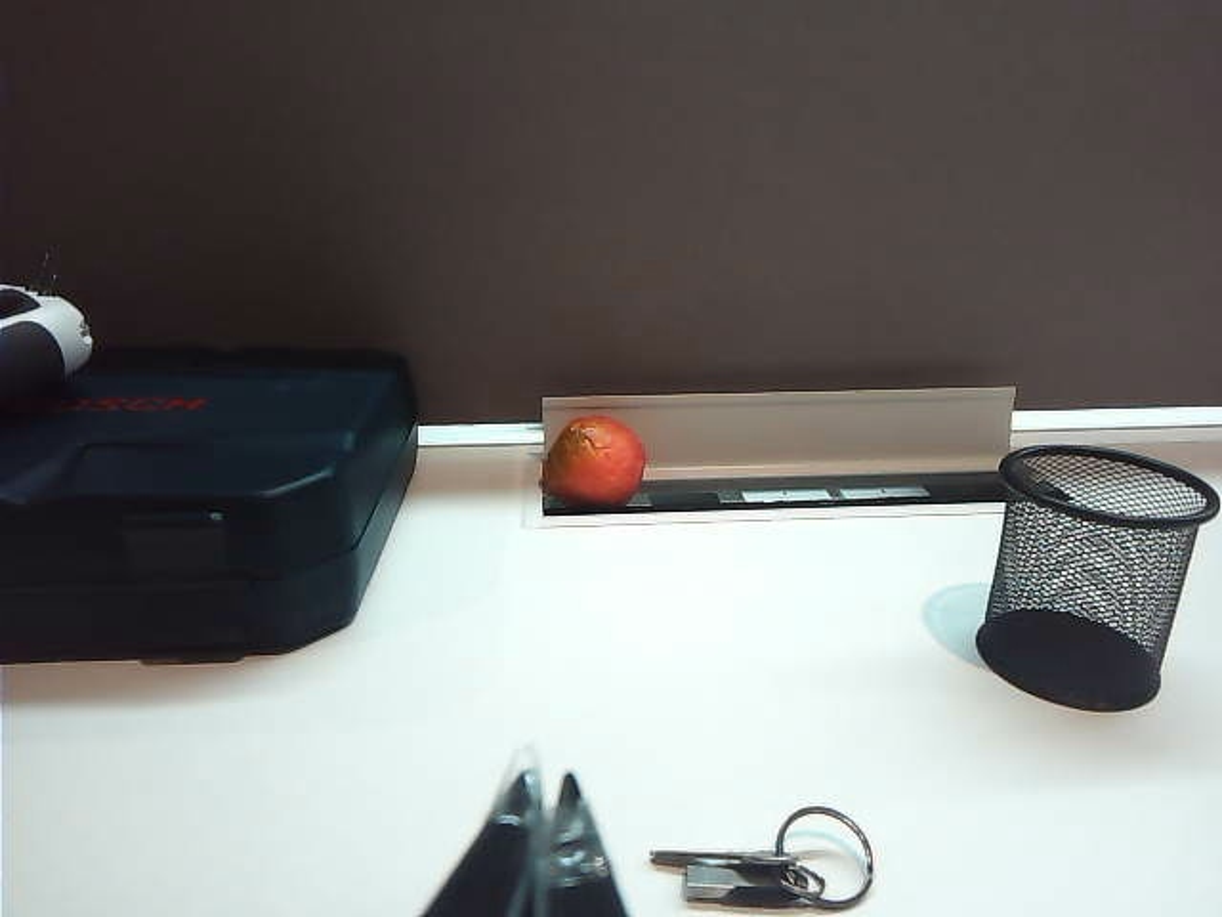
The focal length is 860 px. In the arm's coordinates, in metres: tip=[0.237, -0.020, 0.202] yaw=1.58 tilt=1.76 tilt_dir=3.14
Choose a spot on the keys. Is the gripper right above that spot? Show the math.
Keys: at (764, 877)
Going straight down, the gripper lands: below the picture
Gap right in the picture ≈ 0.052 m
Gap up in the picture ≈ 0.169 m
Picture right, in the arm's axes = (cos(yaw), sin(yaw)) = (cos(1.58), sin(1.58)) = (-0.009, 1.000)
Picture up, in the arm's axes = (-sin(yaw), cos(yaw)) = (-1.000, -0.009)
Move = gap right · picture right + gap up · picture up = 0.052 · (-0.009, 1.000) + 0.169 · (-1.000, -0.009) = (-0.169, 0.050) m
New position = tip + move = (0.237, -0.020) + (-0.169, 0.050) = (0.068, 0.030) m
Length of the move = √((-0.169)² + 0.050²) = 0.176 m
Lined up (within 0.02 m)? 0.176 ≥ 0.02, so no
